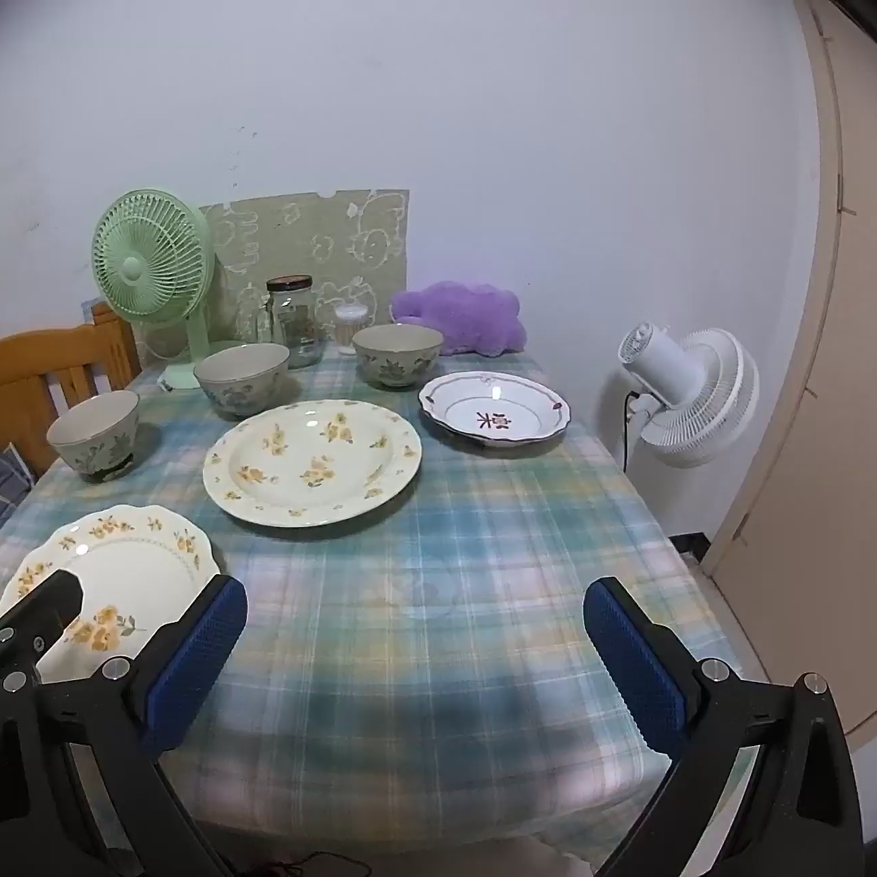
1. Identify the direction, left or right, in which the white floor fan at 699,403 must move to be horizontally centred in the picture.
left
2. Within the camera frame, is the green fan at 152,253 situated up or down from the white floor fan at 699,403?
up
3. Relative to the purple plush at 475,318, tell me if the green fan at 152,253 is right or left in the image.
left
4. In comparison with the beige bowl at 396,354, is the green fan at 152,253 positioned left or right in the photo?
left
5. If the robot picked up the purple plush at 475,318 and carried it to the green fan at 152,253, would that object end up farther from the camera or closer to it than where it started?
closer
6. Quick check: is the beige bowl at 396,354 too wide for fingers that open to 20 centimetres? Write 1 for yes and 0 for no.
0
